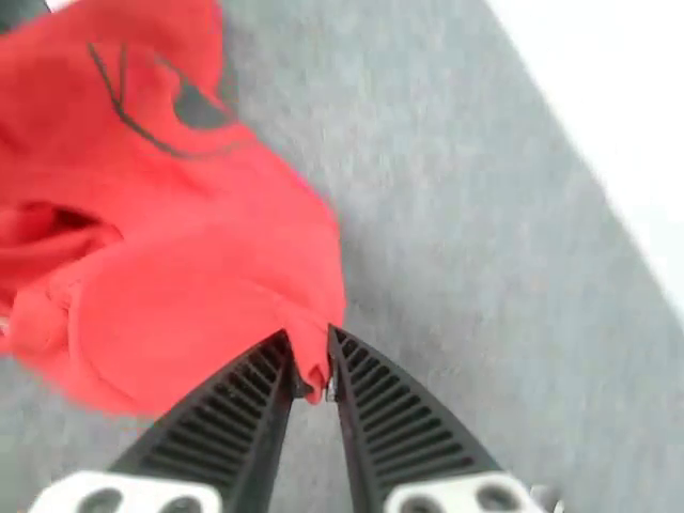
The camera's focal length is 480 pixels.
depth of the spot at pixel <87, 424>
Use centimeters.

Around 28.0 cm.

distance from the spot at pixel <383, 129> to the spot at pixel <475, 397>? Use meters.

About 0.223 m, straight-line.

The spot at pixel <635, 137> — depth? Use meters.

Looks like 0.424 m.

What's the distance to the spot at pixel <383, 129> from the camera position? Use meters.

The depth is 0.374 m.

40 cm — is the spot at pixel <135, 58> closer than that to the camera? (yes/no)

yes

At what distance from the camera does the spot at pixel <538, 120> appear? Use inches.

Somewhere near 17.2 in.

